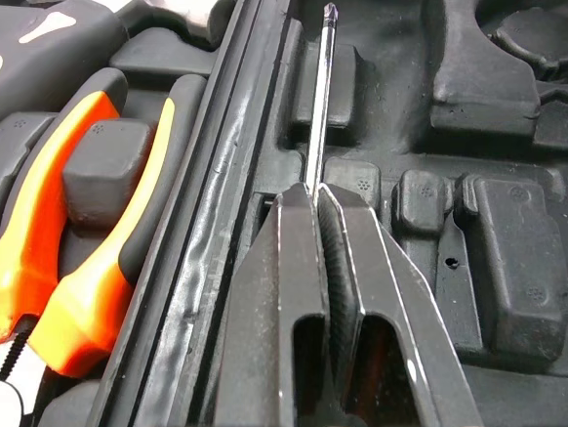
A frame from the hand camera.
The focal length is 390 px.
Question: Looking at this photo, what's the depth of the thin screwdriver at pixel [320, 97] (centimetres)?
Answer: Approx. 12.5 cm.

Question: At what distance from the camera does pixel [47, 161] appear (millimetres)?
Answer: Approx. 118 mm.

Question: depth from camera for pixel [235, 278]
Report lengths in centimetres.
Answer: Approx. 6.7 cm.

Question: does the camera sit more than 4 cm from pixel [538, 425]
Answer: Yes.

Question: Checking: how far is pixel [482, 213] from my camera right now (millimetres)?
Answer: Approx. 104 mm.

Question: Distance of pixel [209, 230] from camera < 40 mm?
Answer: No.

